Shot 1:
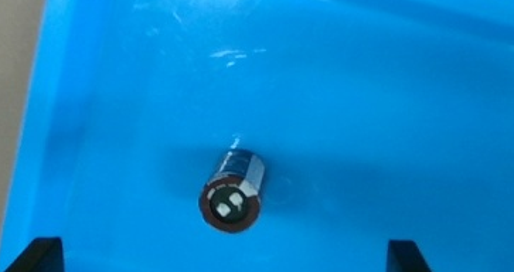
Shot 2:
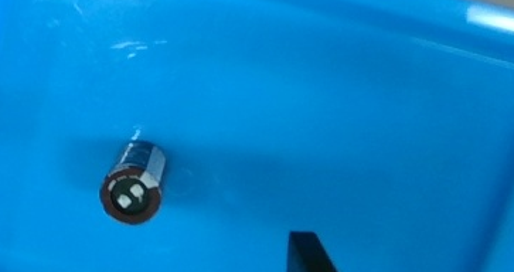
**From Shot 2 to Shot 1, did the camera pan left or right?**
Left.

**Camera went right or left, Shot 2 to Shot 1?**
Left.

